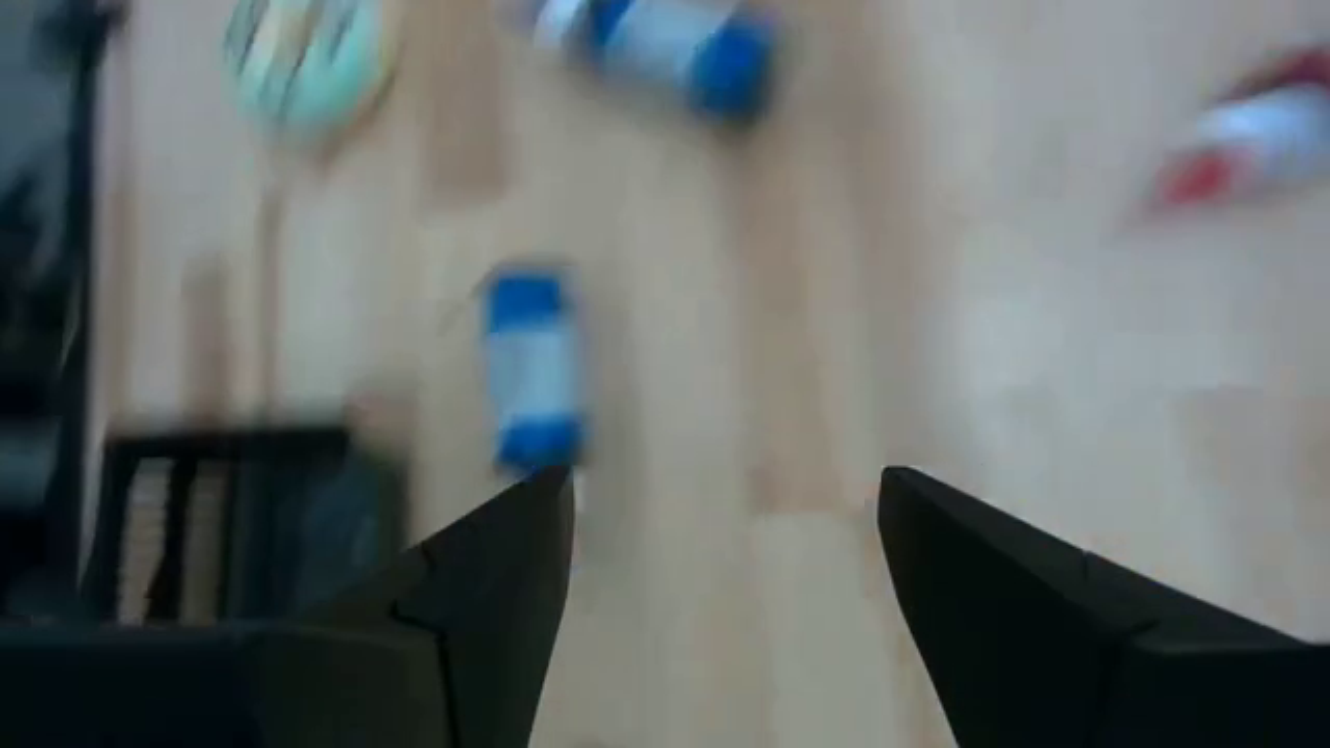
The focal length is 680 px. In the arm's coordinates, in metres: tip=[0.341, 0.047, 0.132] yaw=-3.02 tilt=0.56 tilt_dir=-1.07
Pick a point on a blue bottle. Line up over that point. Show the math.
Blue bottle: at (533, 356)
Going straight down, the gripper lands at: (783, 487)
Gap right in the image ≈ -0.091 m
Gap up in the image ≈ 0.048 m
Image right, in the arm's axes = (cos(yaw), sin(yaw)) = (cos(-3.02), sin(-3.02)) = (-0.993, -0.121)
Image up, in the arm's axes = (-sin(yaw), cos(yaw)) = (0.121, -0.993)
Move = gap right × image right + gap up × image up = -0.091 × (-0.993, -0.121) + 0.048 × (0.121, -0.993) = (0.096, -0.037) m
New position = tip + move = (0.341, 0.047) + (0.096, -0.037) = (0.437, 0.010) m
Distance to move = √(0.096² + (-0.037)²) = 0.103 m
Lined up before the move (within 0.02 m)? 0.103 ≥ 0.02, so no
